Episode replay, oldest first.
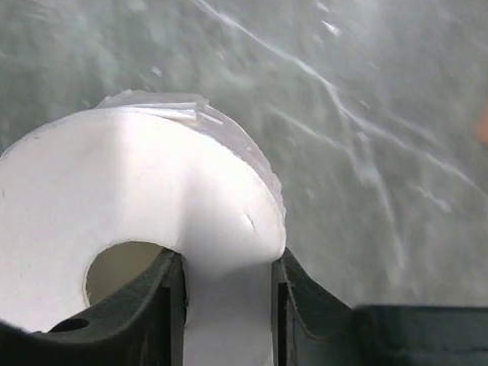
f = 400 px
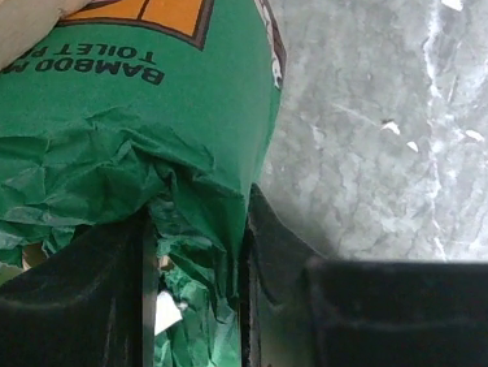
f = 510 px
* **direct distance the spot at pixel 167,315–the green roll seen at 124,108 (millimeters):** 62
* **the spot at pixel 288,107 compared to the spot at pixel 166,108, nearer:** spot at pixel 166,108
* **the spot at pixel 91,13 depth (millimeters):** 124
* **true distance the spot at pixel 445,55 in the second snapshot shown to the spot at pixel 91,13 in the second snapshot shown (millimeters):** 180
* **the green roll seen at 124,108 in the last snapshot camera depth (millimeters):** 108
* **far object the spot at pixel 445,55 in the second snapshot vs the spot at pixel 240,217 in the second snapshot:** spot at pixel 445,55 in the second snapshot
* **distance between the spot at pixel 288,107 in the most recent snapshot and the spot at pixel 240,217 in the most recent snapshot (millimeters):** 187
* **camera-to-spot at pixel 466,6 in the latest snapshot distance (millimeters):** 222
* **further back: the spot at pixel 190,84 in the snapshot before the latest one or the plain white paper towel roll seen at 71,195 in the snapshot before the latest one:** spot at pixel 190,84 in the snapshot before the latest one
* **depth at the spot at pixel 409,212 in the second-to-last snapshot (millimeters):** 274
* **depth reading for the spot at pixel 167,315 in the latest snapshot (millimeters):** 142
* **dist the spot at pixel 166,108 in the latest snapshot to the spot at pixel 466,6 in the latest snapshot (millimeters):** 171
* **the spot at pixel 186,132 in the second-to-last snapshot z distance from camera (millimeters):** 116
